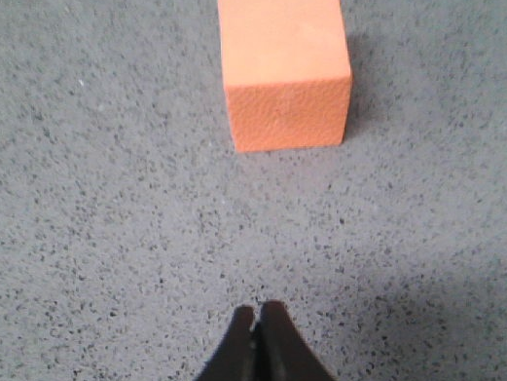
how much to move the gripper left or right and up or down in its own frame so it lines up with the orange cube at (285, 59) right: 9 millimeters, then up: 58 millimeters
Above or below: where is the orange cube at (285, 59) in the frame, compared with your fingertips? above
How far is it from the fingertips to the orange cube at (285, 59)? 143 millimeters
